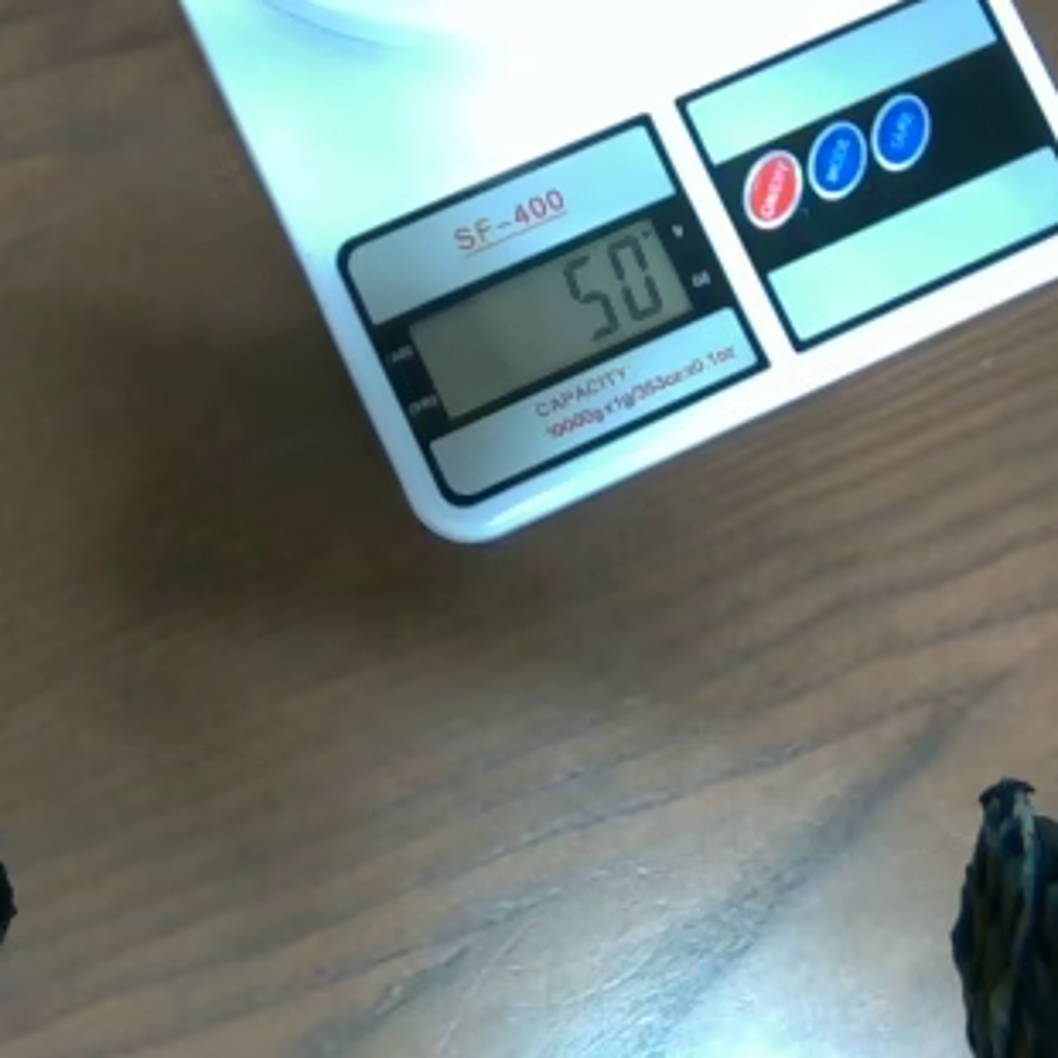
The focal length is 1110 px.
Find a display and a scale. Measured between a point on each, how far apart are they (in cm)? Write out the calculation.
Display: pixel (592, 298), depth ≈ 21.3 cm
Scale: pixel (660, 131), depth ≈ 21.7 cm
Offset across the image ≈ 3.6 cm
Depth offset = 21.7 − 21.3 = 0.4 cm
Total distance = √(offset across the image² + depth offset²) = √(3.6² + 0.4²) = 3.6 cm
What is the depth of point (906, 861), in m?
0.21
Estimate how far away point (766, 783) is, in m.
0.21
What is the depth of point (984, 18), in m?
0.22
